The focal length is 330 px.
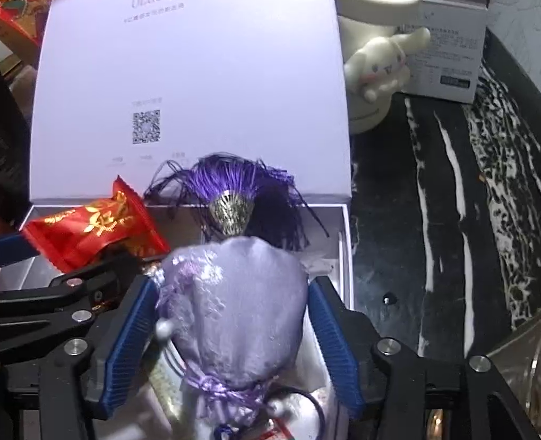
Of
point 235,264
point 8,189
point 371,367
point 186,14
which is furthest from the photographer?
point 8,189

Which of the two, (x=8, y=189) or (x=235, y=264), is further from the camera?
(x=8, y=189)

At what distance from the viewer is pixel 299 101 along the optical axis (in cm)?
15.8

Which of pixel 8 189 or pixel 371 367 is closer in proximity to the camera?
pixel 371 367

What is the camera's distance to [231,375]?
110 millimetres

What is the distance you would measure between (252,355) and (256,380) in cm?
1.1

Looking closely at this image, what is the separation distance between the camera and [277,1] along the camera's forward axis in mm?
154

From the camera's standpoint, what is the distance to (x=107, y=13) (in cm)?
17.4

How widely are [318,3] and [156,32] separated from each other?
9.9 cm

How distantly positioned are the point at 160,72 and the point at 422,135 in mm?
222

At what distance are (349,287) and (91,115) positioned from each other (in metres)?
0.184

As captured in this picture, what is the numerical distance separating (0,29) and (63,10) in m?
0.060

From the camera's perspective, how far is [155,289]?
0.384 ft

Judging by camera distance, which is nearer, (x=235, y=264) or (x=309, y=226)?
(x=235, y=264)

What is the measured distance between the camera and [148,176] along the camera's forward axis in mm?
176

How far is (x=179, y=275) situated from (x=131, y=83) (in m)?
0.129

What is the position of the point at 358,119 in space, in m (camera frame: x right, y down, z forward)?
(0.071, -0.077, 0.242)

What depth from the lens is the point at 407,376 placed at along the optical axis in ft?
0.227

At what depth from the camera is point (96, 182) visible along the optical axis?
0.184m

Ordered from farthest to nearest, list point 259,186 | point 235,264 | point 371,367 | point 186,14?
point 186,14 > point 259,186 > point 235,264 > point 371,367

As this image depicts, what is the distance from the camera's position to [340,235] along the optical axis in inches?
6.81

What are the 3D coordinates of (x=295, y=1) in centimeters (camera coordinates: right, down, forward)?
(1.7, -11.9, 15.2)

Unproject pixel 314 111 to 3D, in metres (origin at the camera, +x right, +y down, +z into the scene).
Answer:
(0.023, -0.054, 0.158)
